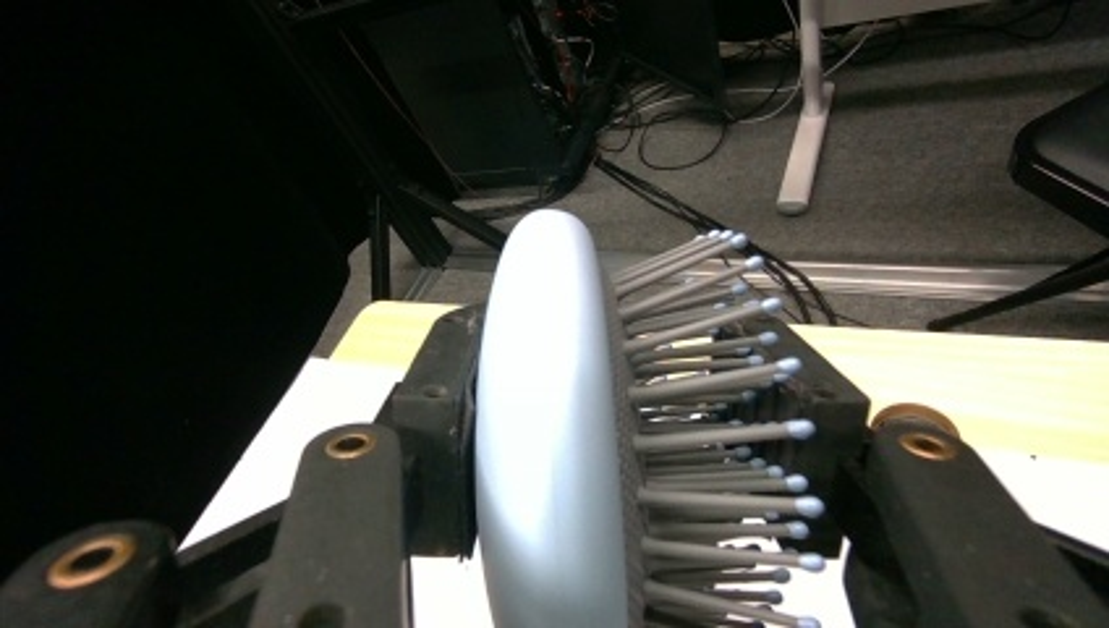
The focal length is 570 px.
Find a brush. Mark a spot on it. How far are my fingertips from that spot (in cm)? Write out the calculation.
Where the fingertips would meet: pixel (598, 345), depth ≈ 11.2 cm
Brush: pixel (644, 511), depth ≈ 8.4 cm
Ahead = object depth − fingertip depth = 8.4 − 11.2 = -2.8 cm
Right of the fingertips ≈ 0.5 cm
Down from the fingertips ≈ 2.3 cm
Distance = √(ahead² + right² + down²) = √((-2.8)² + 0.5² + 2.3²) = 3.7 cm
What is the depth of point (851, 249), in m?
1.24
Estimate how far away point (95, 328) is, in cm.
102.7
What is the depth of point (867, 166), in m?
1.38
